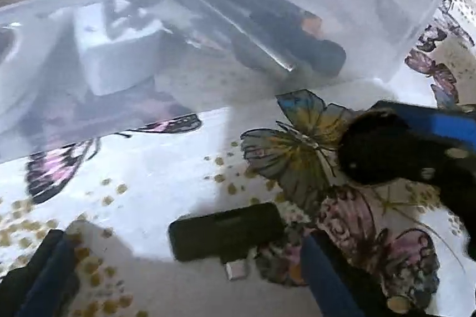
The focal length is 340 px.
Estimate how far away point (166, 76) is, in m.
0.129
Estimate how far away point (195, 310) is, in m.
0.111
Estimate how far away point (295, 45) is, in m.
0.140
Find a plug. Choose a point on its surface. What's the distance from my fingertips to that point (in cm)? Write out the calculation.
Where the fingertips would meet: at (186, 233), depth: about 13.1 cm
Plug: at (226, 238), depth: about 12.4 cm
Ahead = object depth - fingertip depth = 12.4 - 13.1 = -0.7 cm
Right of the fingertips: about 1.5 cm
Down from the fingertips: about 0.0 cm
Straight-line distance = sqrt(ahead^2 + right^2 + down^2) = sqrt((-0.7)^2 + 1.5^2 + 0.0^2) = 1.7 cm
